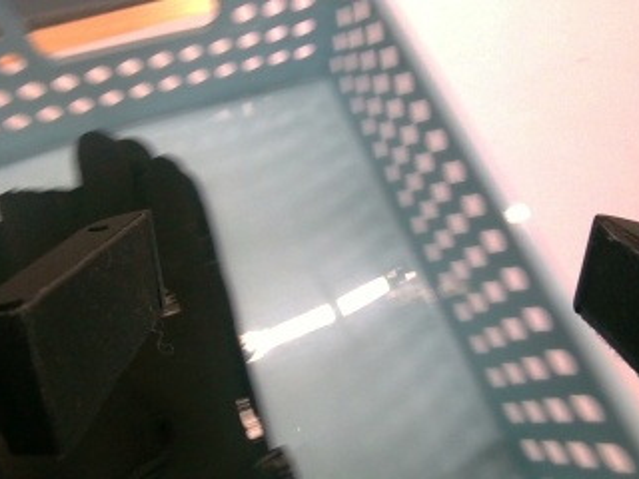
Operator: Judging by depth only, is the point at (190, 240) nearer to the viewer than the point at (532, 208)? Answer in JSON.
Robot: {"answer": true}
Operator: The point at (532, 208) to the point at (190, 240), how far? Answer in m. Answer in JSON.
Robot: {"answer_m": 0.181}
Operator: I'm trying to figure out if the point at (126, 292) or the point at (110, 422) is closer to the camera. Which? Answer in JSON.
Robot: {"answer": "point at (126, 292)"}
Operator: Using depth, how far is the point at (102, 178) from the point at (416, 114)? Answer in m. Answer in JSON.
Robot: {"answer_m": 0.141}
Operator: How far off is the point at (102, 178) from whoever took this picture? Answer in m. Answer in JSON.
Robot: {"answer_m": 0.199}
